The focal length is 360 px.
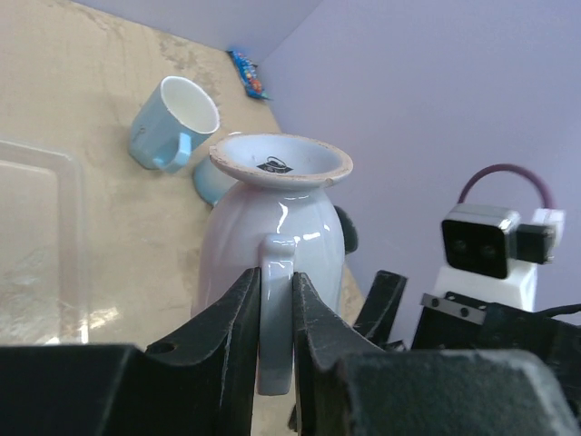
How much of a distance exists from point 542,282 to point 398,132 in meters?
0.37

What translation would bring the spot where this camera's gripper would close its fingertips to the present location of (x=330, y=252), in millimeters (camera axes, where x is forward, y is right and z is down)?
(17, 24, -10)

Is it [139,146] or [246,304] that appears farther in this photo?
[139,146]

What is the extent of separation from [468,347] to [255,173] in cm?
17.7

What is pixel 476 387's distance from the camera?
3.1cm

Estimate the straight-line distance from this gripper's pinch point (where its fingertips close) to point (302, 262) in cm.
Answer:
1.4

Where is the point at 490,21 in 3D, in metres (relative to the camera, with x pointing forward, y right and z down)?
(0.599, 0.333, -0.341)

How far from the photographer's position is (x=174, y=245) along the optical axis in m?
0.46

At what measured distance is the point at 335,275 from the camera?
168 millimetres

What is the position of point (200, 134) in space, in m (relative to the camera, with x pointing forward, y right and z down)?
(0.423, -0.115, -0.103)

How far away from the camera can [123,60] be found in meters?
0.54

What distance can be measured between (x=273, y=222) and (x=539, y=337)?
155mm

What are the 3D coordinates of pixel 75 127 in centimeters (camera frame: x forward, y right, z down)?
(42.8, -26.9, -11.4)

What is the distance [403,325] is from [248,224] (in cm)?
69.1

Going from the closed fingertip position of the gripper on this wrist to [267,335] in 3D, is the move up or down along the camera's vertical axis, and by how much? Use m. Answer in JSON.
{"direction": "down", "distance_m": 0.018}

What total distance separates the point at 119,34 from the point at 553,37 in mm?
686

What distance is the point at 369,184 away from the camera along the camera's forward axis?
0.76m

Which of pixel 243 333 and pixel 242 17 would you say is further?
pixel 242 17

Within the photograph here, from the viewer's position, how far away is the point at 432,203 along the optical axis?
2.267ft

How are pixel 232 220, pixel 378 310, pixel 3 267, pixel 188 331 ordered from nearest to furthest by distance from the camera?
pixel 188 331 → pixel 232 220 → pixel 378 310 → pixel 3 267

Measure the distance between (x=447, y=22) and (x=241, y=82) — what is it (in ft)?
1.38

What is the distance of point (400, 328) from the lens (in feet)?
2.50

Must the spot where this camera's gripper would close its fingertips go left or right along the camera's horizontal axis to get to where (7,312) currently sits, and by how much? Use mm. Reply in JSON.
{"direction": "left", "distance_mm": 243}

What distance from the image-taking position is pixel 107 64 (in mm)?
508

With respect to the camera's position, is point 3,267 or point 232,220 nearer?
point 232,220

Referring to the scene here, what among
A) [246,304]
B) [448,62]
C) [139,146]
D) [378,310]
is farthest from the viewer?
[448,62]

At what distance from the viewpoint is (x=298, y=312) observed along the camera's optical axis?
10.1 cm
